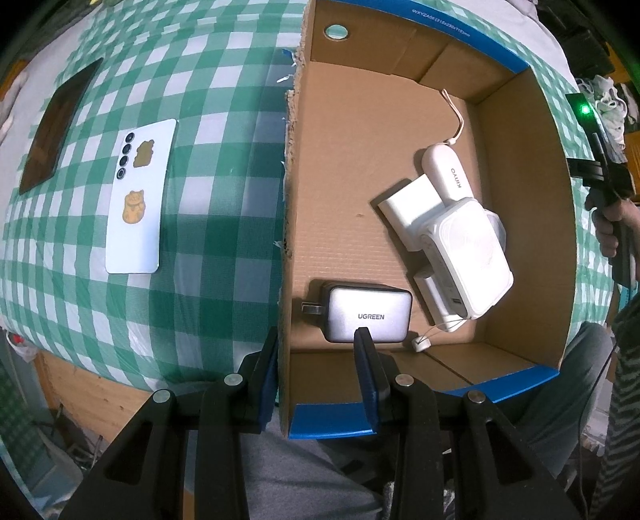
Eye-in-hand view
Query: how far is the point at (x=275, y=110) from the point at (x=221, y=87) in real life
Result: It comes to 0.071 m.
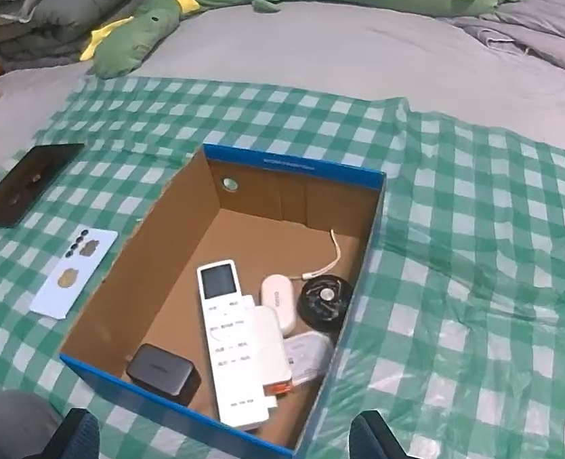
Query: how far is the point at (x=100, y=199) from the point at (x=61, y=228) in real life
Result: It comes to 0.079 m.
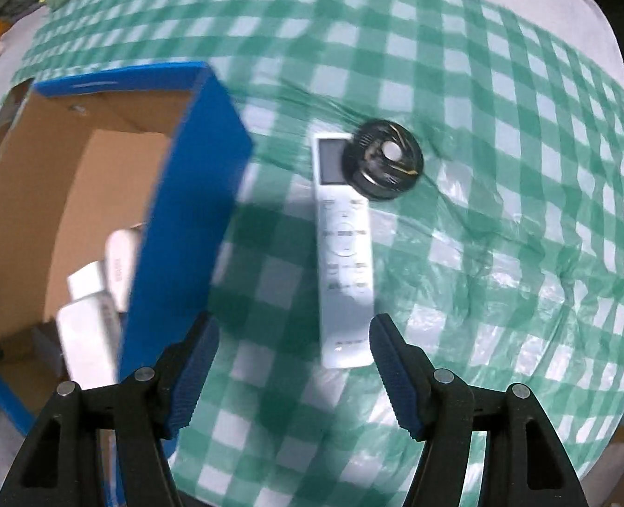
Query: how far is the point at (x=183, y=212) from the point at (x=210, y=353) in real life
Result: It comes to 0.085 m.
